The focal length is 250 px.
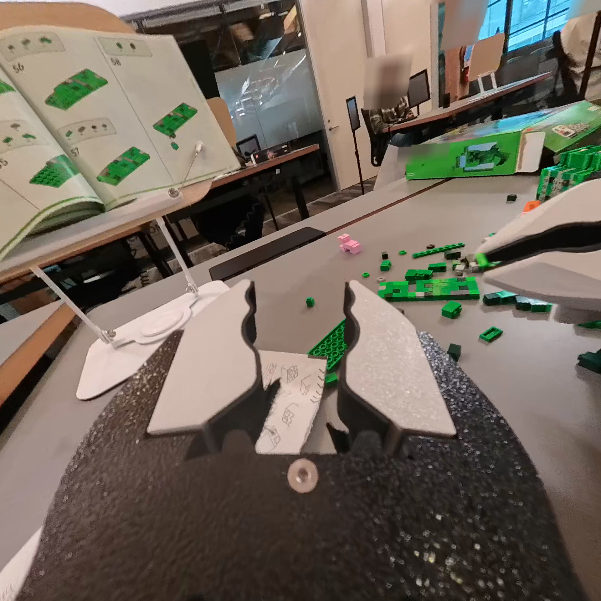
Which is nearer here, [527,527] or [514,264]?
[527,527]

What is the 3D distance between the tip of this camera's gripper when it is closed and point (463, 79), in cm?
409.9

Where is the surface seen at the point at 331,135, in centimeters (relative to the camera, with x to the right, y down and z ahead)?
(48.1, -254.9, 389.2)

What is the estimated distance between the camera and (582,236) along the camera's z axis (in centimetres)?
11.3

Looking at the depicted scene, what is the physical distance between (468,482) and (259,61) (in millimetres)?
4460

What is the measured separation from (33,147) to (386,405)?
354 mm

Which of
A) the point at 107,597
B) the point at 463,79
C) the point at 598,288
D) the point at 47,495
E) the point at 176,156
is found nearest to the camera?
the point at 107,597

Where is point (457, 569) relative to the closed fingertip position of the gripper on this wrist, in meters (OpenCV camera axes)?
(0.024, 0.051, -0.105)

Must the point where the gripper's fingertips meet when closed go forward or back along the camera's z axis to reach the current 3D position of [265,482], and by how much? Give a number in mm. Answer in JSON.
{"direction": "back", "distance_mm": 95}

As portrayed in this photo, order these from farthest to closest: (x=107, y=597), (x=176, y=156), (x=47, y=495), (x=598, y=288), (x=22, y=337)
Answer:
(x=22, y=337) → (x=176, y=156) → (x=47, y=495) → (x=598, y=288) → (x=107, y=597)

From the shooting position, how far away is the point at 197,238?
3787 millimetres

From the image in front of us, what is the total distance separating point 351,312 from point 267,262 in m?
0.41

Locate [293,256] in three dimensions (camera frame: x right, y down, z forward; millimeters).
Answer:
(-13, -85, 483)

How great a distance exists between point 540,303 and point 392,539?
0.25m

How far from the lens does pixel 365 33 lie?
11.601 feet

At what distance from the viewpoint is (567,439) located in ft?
0.45

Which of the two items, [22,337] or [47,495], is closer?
[47,495]

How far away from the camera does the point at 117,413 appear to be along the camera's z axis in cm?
6.4

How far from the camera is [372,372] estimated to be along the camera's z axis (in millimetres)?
76

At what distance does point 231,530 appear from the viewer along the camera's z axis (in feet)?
0.14

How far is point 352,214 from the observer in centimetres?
59.5

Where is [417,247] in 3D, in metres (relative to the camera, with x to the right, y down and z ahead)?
(0.171, -0.078, 0.370)

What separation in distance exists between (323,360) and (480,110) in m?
3.02

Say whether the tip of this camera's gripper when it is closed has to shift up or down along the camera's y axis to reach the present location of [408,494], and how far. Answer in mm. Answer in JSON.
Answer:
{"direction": "down", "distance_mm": 45}

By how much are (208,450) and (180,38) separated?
4.36 metres

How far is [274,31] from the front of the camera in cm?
317.0

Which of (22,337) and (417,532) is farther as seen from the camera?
(22,337)
